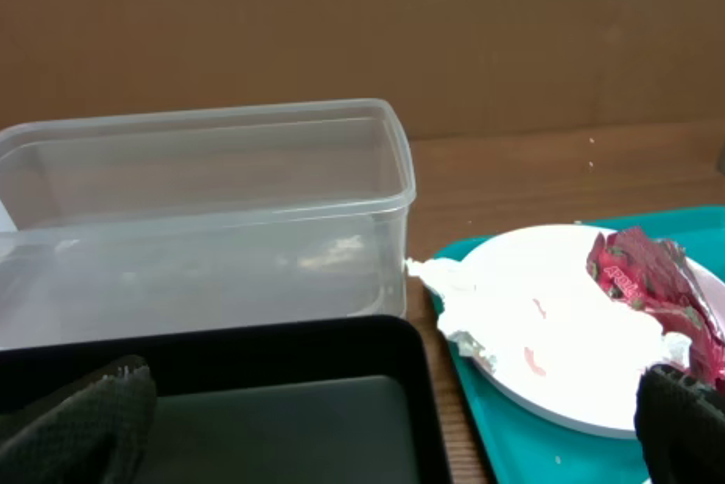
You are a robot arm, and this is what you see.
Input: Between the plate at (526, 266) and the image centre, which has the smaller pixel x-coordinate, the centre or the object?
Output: the centre
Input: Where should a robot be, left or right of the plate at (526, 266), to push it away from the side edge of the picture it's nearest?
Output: right
